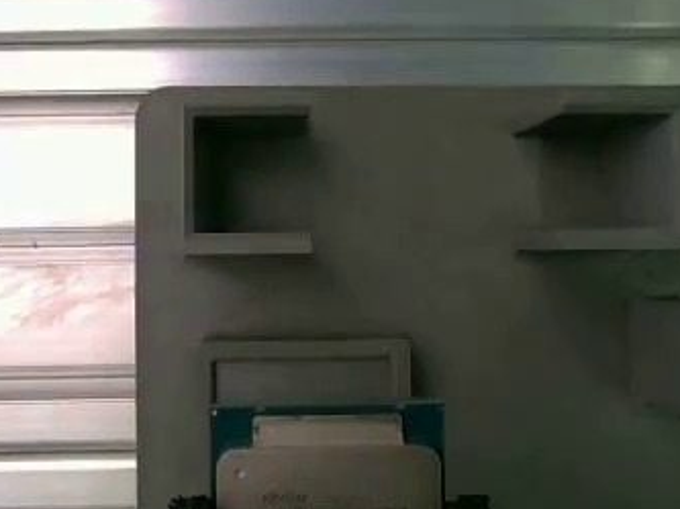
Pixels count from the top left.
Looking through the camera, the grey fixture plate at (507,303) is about 24cm away.
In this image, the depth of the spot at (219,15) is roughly 23cm.
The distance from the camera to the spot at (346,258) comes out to 23cm.
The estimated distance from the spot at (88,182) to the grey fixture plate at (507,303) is 12cm.
